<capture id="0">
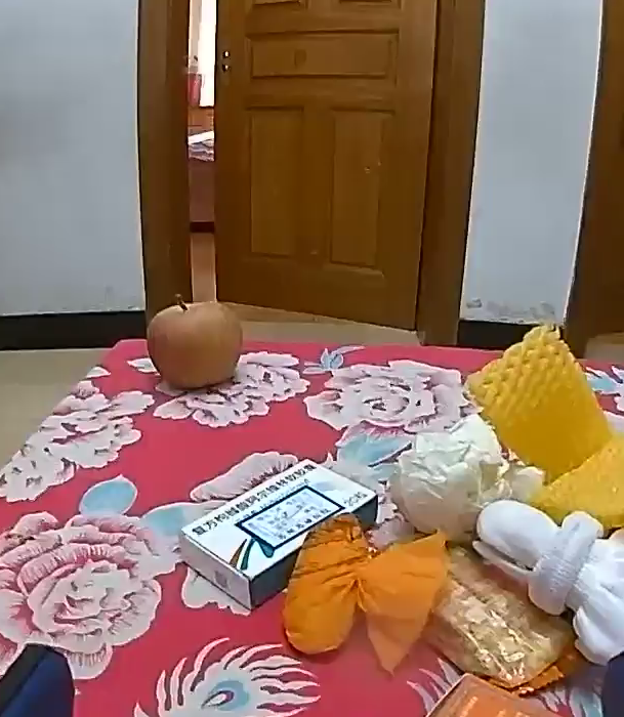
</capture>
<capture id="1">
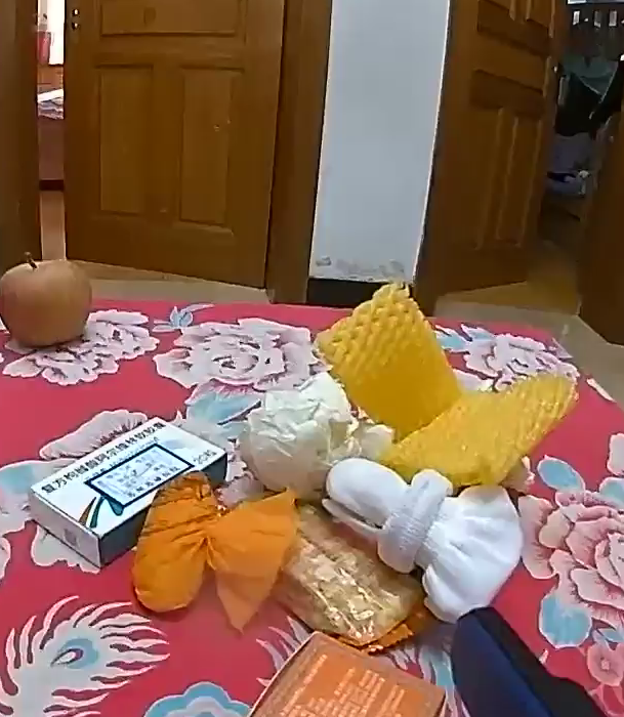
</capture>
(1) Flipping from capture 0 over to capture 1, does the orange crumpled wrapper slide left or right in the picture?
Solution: Left.
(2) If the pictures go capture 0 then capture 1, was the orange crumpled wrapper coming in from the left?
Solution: No.
